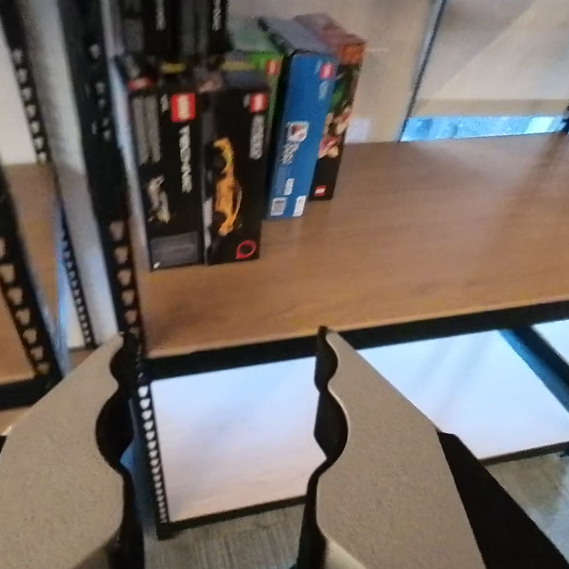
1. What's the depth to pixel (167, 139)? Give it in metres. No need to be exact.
Looks like 0.63 metres.
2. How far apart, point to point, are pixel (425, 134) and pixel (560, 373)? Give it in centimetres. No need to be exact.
Around 89 centimetres.
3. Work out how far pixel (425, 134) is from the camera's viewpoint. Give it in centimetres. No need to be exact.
I'd estimate 141 centimetres.
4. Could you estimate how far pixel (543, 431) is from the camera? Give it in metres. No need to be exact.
I'd estimate 1.32 metres.
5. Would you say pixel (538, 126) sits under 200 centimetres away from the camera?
yes
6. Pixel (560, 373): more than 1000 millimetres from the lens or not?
yes
